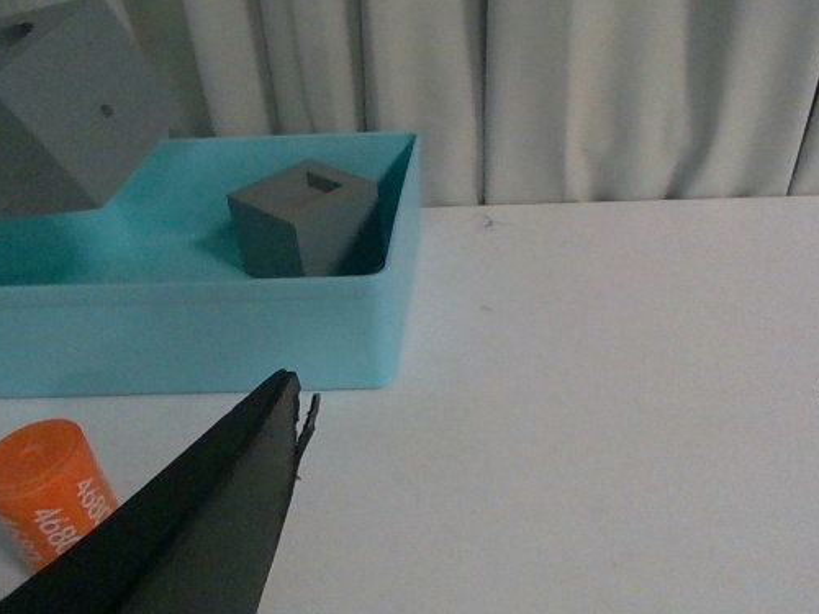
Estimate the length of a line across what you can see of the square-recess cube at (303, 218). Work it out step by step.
True size ≈ 11.4 cm
Edge pixels: (234, 221), (371, 216)
Apparent size = √((371 − 234)² + (221 − 216)²) = 137 px
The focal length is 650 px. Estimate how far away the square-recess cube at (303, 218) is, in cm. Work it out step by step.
Distance from the camera = focal length × true size / apparent size = 650 × 11.4 / 137 = 54.1 cm
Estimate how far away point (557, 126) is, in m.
0.64
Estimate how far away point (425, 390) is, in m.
0.46
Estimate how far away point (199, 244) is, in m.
0.64
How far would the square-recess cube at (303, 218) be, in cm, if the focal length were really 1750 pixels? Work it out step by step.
Distance from the camera = focal length × true size / apparent size = 1750 × 11.4 / 137 = 145.6 cm
